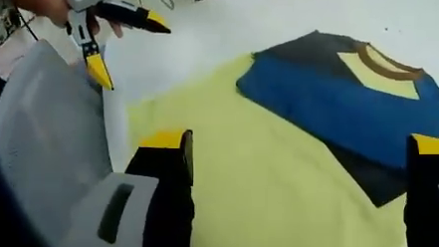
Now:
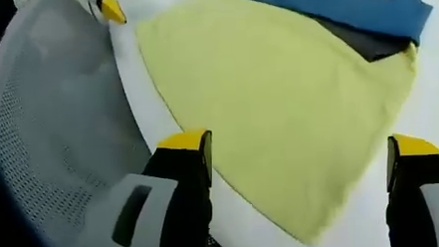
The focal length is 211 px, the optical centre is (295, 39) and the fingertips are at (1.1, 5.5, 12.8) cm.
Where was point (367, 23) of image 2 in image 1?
[383, 152]
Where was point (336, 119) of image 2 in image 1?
out of view
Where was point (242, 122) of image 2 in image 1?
out of view
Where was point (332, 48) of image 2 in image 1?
[339, 185]
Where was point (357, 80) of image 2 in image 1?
[362, 229]
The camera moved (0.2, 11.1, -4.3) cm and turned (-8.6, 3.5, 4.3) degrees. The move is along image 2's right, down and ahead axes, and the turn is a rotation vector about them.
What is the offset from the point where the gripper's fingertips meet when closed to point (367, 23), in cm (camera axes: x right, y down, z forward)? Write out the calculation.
In image 1: (383, 152)
Lens distortion: too large to triangulate
Depth ≈ 26.8 cm
Right of the camera ≈ 9.6 cm
Down from the camera ≈ -2.1 cm
From the fingertips = (right, down, depth) - fingertips = (9.6, -2.1, 26.8) - (1.1, 5.5, 12.8) = (8.5, -7.6, 14.0) cm
Between the fingers? no
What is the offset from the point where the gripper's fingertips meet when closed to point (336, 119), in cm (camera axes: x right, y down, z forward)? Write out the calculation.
In image 1: out of view, so can't triangulate
Depth ≈ 17.1 cm
Right of the camera ≈ 3.6 cm
Down from the camera ≈ 6.9 cm
From the fingertips = (right, down, depth) - fingertips = (3.6, 6.9, 17.1) - (1.1, 5.5, 12.8) = (2.5, 1.4, 4.3) cm
Between the fingers? no
